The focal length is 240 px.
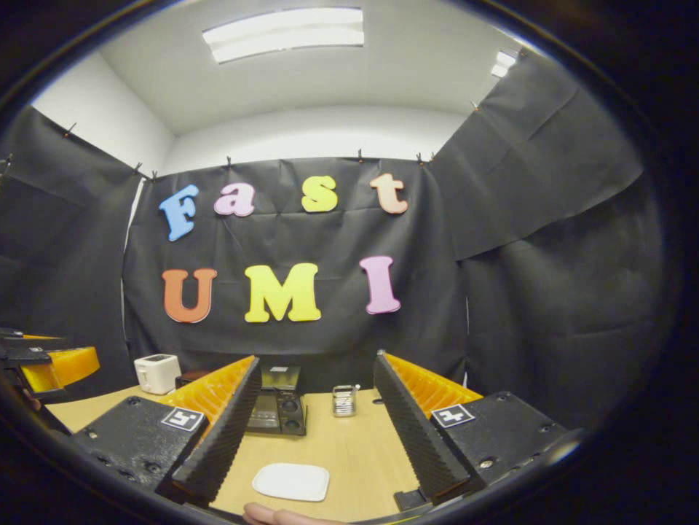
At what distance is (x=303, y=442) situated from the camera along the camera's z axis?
0.425m

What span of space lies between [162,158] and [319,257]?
2.456 meters

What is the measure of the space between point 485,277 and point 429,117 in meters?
2.566

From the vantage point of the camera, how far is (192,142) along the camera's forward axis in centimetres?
191.7

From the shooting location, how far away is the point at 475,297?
100.2 centimetres

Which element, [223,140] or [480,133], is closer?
[480,133]

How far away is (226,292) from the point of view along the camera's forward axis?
1.013 metres

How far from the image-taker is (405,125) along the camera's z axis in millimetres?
2155

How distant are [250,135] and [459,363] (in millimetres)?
2740

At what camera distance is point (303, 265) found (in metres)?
1.145

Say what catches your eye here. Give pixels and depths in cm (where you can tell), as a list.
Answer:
- white plate (291, 482)
- small wire rack (344, 400)
- oven (277, 408): 45.4 cm

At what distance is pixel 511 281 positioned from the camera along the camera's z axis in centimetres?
78.6

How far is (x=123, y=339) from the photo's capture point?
29.29 inches

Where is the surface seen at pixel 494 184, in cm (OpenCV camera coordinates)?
(68.3, -40.4, 87.8)

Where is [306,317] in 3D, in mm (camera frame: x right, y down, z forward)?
(-197, 290, 1047)

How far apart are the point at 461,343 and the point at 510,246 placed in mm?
572

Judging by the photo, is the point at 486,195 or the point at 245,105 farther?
the point at 245,105

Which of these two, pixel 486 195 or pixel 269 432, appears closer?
pixel 269 432
